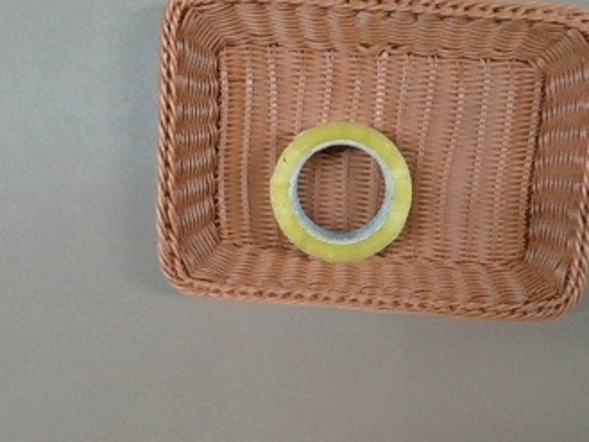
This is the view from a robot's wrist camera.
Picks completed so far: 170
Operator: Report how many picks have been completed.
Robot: 170 picks
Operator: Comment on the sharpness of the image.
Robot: The image is slightly soft and grainy, but the main objects are easy to make out.
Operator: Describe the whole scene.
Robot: A rectangular, brown woven basket sits on a plain grey surface, with its right side reaching the edge of the view. Inside it is a single roll of yellowish tape with a pale core, lying flat left of the basket's centre. The rest of the surface around the basket is bare.
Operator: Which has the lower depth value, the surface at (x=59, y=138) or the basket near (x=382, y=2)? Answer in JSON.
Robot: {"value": "basket near (x=382, y=2)"}
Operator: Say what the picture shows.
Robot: A roll of yellowish tape lies inside a brown woven basket on a plain grey surface.
